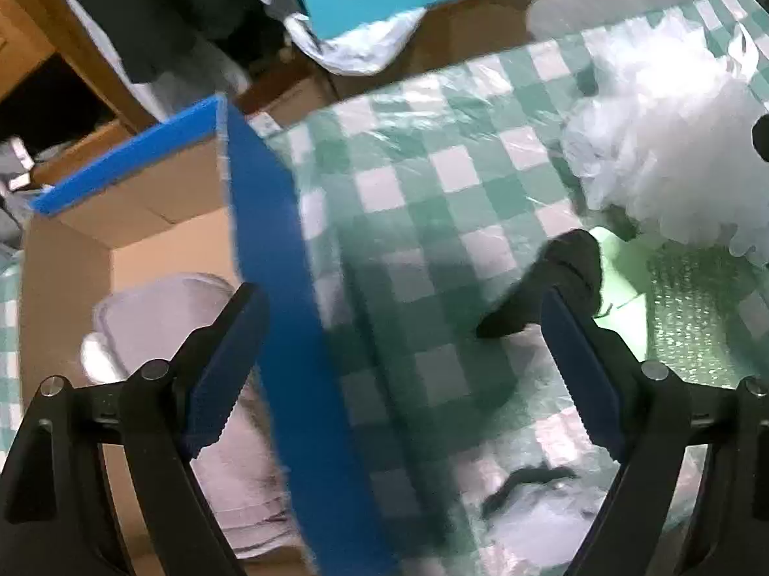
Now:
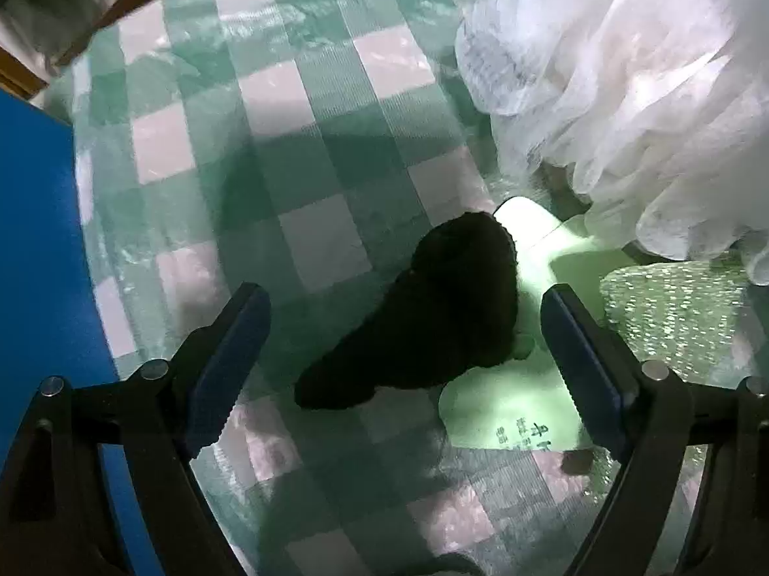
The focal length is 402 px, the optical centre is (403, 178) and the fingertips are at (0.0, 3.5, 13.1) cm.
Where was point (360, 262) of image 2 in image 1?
[510, 263]
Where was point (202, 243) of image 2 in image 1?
[411, 250]
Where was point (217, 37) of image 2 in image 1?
[412, 126]
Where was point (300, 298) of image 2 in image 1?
[474, 284]
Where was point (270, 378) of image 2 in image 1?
[455, 332]
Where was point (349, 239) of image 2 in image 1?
[503, 250]
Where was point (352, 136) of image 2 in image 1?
[502, 191]
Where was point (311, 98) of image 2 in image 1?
[477, 168]
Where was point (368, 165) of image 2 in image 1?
[513, 208]
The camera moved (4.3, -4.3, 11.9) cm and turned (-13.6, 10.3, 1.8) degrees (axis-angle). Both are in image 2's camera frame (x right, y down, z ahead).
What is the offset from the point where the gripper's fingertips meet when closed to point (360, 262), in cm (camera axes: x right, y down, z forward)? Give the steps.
Same point in image 1: (510, 263)
Lens distortion: small
Corrected for the turn = (510, 263) rotated by (13.6, -10.3, -1.8) degrees = (435, 163)
Parallax in y = 163 - 262 = -99 px
Pixels from centre = 163 - 178 = -15 px
Depth = (focal length * move down - pixels from centre * move ahead) / parallax = (402 * (-4.3) - (-15) * 11.9) / (-99) = (-1728.6 - (-178.5)) / (-99) = -1550.1 / (-99) = 15.7 cm
Right of the camera = (x - centre x) * depth / focal length = (360 - 403) * 15.7 / 402 = -1.7 cm
Down from the camera = (y - centre y) * depth / focal length = (262 - 178) * 15.7 / 402 = 3.3 cm
Offset = (right, down, depth) - fingertips = (-1.7, 3.3, 15.7) - (0.0, 3.5, 13.1) = (-1.7, -0.2, 2.6) cm
Between the fingers? no
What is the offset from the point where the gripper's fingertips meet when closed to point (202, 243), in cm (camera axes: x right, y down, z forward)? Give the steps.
Same point in image 1: (411, 250)
Lens distortion: too large to triangulate
Depth by eye: about 15.4 cm
Right of the camera: about -8.6 cm
Down from the camera: about 2.8 cm
Offset = (right, down, depth) - fingertips = (-8.6, 2.8, 15.4) - (0.0, 3.5, 13.1) = (-8.6, -0.7, 2.3) cm
Between the fingers? no
